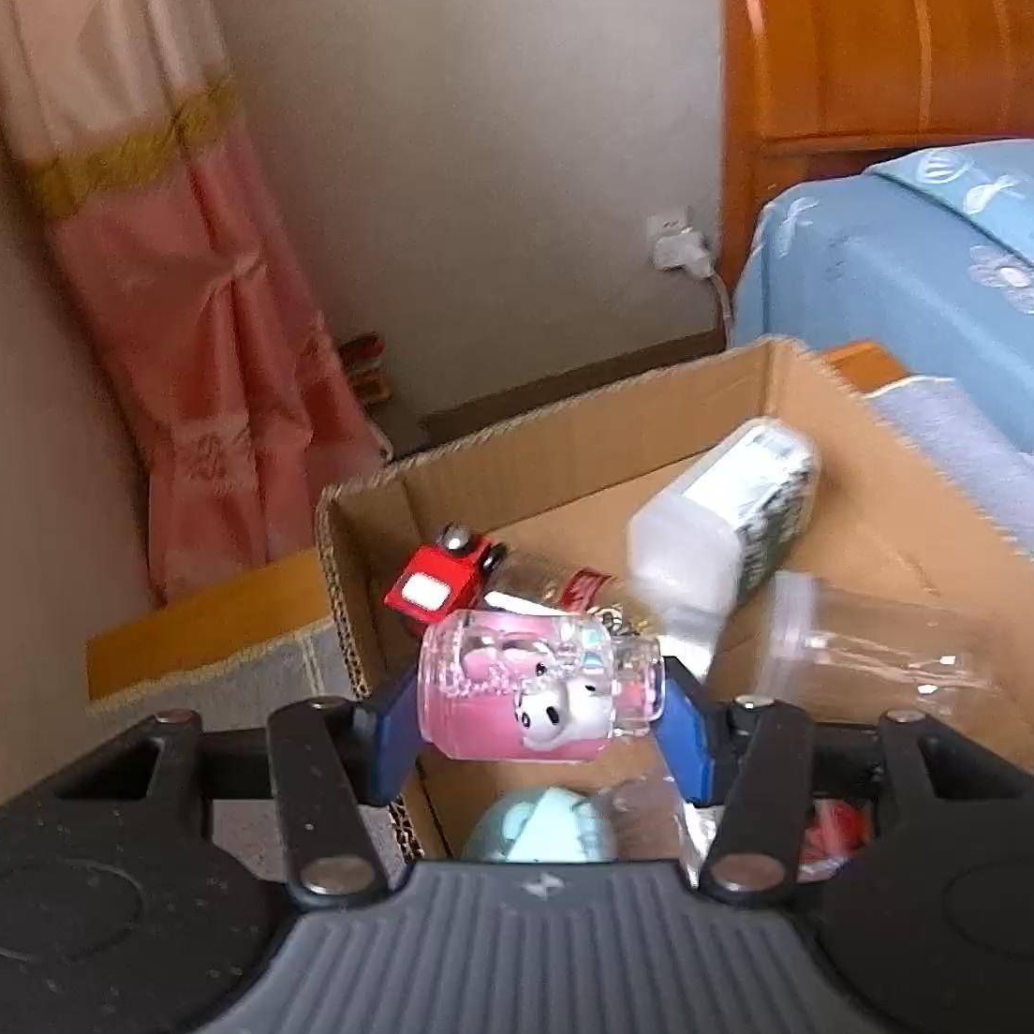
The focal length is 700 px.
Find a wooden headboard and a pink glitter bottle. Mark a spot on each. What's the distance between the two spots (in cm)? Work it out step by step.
Wooden headboard: pixel (891, 12), depth ≈ 79.2 cm
Pink glitter bottle: pixel (548, 688), depth ≈ 13.6 cm
Offset in the image plane ≈ 97.7 cm
Depth offset = 79.2 - 13.6 = 65.6 cm
Straight-line distance = sqrt(offset in the image plane^2 + depth offset^2) = sqrt(97.7^2 + 65.6^2) = 117.7 cm
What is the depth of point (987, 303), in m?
0.691
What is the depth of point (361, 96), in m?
0.802
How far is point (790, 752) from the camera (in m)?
0.088
